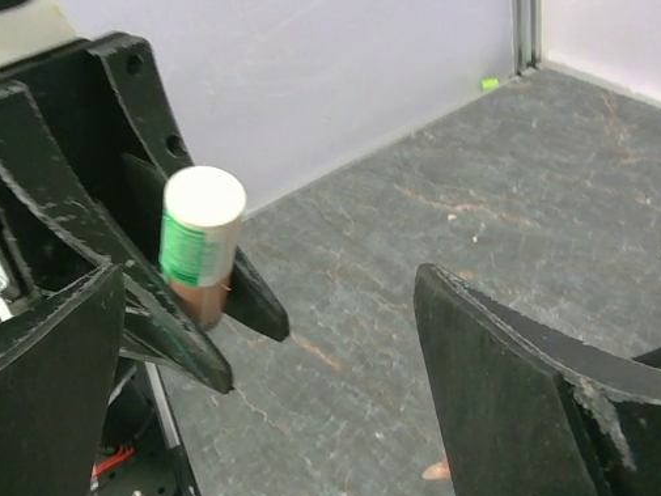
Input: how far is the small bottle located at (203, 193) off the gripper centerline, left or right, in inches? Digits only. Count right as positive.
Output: -0.8
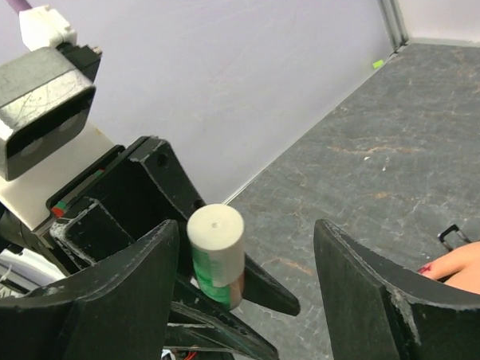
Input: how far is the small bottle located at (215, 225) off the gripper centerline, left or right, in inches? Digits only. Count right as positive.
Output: -0.5
